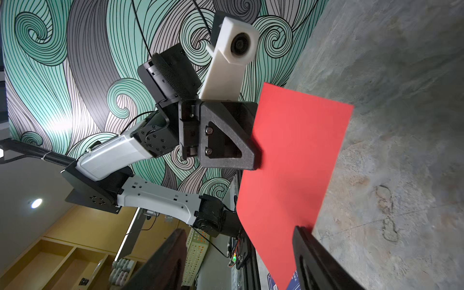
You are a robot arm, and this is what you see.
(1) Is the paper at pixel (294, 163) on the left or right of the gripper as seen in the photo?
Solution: Should be right.
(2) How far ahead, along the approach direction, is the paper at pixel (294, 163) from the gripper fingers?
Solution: About 2.2 cm.
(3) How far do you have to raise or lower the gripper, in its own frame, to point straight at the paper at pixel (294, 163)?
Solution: That's 3.3 cm up, gripper frame.
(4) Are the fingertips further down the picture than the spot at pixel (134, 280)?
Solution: No.
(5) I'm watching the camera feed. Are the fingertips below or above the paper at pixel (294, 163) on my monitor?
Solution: In the image, the fingertips are below the paper at pixel (294, 163).
